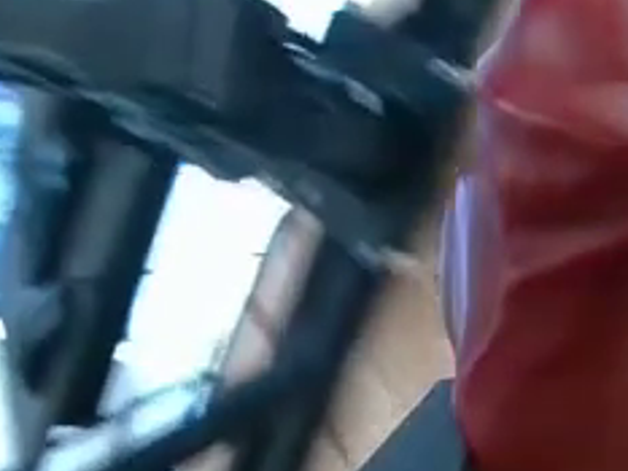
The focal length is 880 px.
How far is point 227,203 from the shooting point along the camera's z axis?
2.557 ft

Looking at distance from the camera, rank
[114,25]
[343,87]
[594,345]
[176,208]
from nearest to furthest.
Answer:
[594,345] → [114,25] → [343,87] → [176,208]

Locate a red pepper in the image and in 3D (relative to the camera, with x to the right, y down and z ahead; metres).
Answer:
(613, 240), at (0.028, 0.000, 0.079)

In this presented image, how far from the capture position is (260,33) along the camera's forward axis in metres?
0.446

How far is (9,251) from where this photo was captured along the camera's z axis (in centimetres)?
113.5

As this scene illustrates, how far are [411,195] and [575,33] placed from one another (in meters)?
0.412

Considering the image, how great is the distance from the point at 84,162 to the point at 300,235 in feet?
1.188

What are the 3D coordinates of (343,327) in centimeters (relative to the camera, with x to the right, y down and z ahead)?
(1.9, 5.4, 52.1)

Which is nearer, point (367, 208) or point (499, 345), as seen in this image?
point (499, 345)

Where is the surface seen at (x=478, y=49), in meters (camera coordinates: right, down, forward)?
(0.092, -0.103, 0.482)

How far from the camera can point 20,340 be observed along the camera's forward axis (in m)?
0.906

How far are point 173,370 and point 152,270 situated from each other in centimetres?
12.5

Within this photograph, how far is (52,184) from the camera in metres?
0.952

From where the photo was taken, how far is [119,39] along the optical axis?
1.432 ft

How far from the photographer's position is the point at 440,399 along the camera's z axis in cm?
9.4

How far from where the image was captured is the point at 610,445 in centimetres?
7.8

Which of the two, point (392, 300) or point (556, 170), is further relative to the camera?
point (392, 300)
